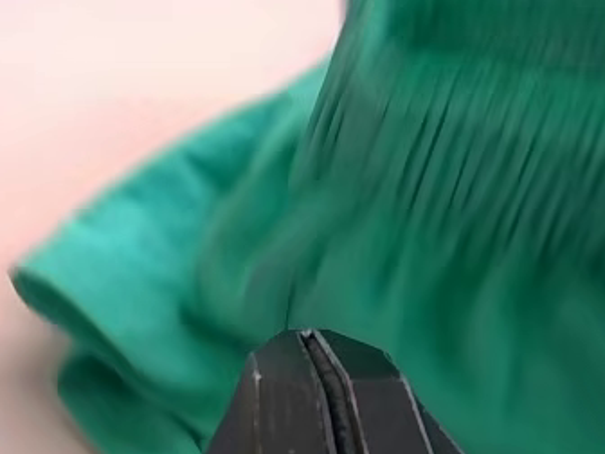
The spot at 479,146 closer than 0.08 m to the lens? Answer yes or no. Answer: no
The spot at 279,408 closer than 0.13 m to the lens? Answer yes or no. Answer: yes
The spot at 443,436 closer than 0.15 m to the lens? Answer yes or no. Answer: yes
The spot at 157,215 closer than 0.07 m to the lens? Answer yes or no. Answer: no
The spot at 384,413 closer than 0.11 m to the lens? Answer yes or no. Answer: yes
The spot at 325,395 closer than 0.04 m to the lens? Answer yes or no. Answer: no
